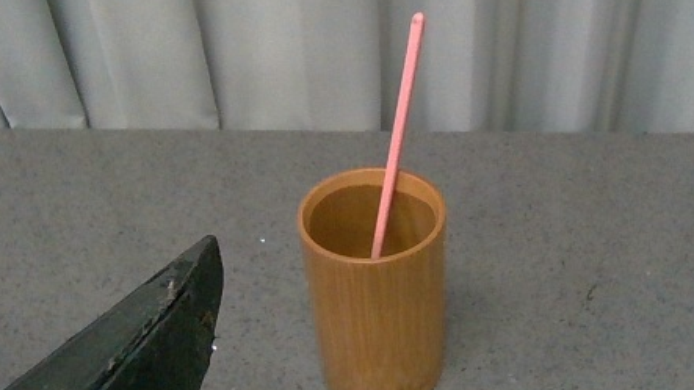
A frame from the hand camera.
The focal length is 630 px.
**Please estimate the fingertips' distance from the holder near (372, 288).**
Estimated at 9.2 inches.

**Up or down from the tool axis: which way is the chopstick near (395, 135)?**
Move down.

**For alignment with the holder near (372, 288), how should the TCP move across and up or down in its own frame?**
Go 1.2 inches left and 6.7 inches down.

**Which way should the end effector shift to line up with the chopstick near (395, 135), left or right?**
Left, judging by the image.

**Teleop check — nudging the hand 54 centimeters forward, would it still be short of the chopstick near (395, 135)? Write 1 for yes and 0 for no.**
0

